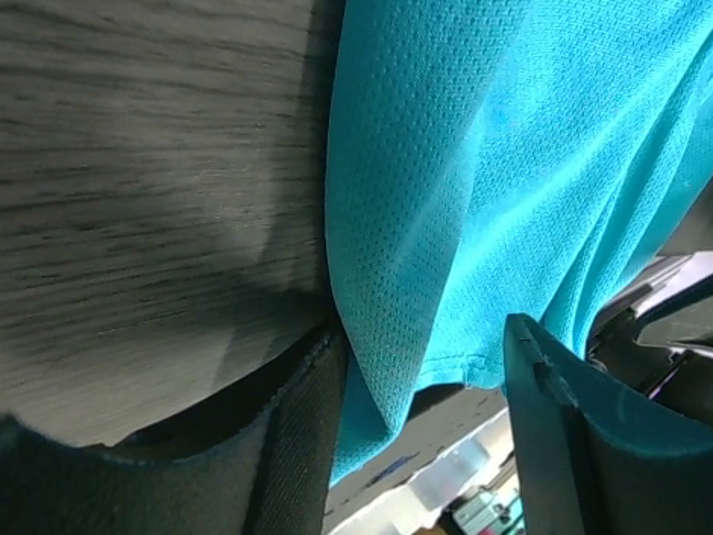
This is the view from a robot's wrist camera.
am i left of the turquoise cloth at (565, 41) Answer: yes
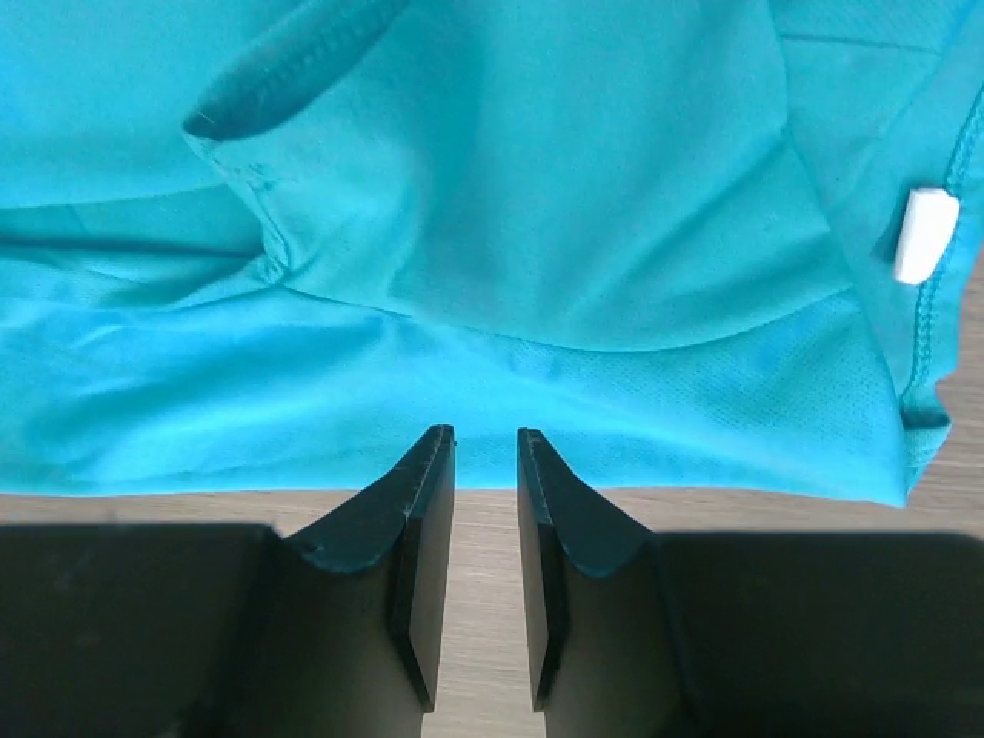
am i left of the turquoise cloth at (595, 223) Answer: yes
